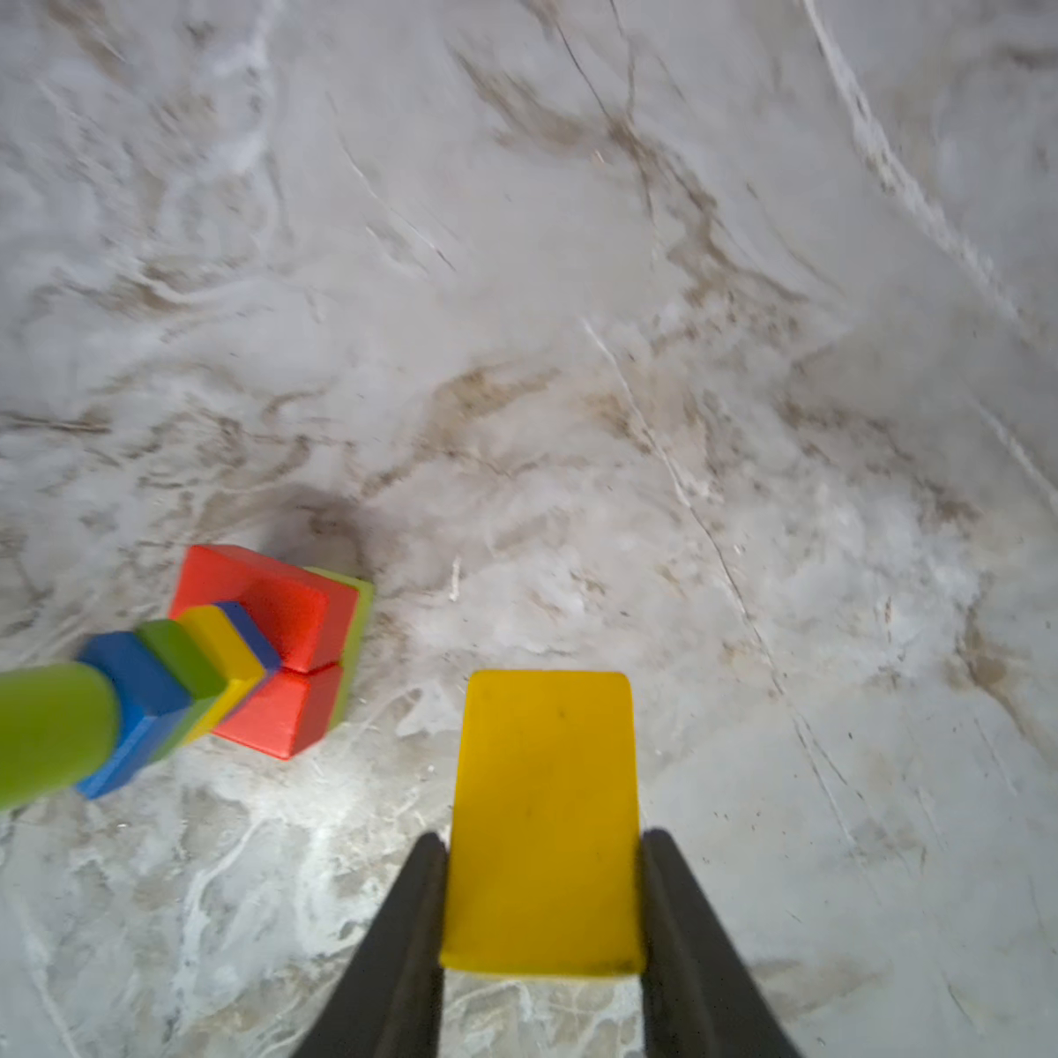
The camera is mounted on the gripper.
Q1. If the gripper ignored the item closer to the image's top edge, which of the yellow block near column 541, row 890 or the lime-green wood block near column 165, row 637 would it pick?
1. the lime-green wood block
2. the yellow block
A1. 2.

Q2. For an observer way out past the lime-green wood block near column 165, row 637 and the yellow block near column 541, row 890, facing the camera, which would be the foreground object, the yellow block near column 541, row 890 or the lime-green wood block near column 165, row 637?
1. the lime-green wood block
2. the yellow block
A2. 1.

Q3. In a right-to-left scan of the image, is the lime-green wood block near column 165, row 637 met after or before the midpoint?
1. after
2. before
A3. 1.

Q4. To tow the lime-green wood block near column 165, row 637 toward the nearer side edge of the picture, do you pull it right?
1. no
2. yes
A4. 1.

Q5. Under the convention that brightness falls off with distance from the lens in a depth image, which object shows up more dimly, the lime-green wood block near column 165, row 637 or the yellow block near column 541, row 890?
1. the yellow block
2. the lime-green wood block
A5. 2.

